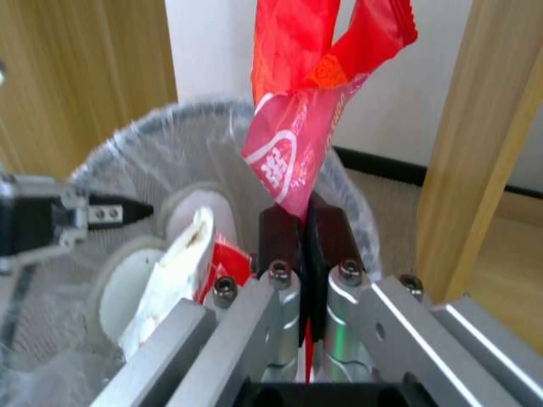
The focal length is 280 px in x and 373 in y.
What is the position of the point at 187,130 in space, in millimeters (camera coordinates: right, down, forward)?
(-65, -42, 208)

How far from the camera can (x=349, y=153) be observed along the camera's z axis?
2.949 ft

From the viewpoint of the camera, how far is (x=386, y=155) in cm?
86.2

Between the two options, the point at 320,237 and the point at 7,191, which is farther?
the point at 7,191

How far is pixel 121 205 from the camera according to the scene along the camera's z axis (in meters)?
0.200

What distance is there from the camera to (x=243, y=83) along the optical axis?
0.949 metres

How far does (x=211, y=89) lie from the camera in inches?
39.65

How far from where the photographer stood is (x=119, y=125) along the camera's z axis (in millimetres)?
580

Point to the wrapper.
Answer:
(299, 113)

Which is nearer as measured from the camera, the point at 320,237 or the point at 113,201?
the point at 320,237

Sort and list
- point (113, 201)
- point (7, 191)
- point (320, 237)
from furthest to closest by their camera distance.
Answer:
point (113, 201), point (7, 191), point (320, 237)

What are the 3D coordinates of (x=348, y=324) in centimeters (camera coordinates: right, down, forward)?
(2.5, 3.0, 9.0)

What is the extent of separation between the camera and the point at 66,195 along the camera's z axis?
174 mm

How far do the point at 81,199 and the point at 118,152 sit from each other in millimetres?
34

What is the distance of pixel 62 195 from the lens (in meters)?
0.172

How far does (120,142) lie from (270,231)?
14.4 cm

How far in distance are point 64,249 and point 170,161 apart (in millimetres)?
82

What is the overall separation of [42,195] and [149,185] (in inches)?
2.63
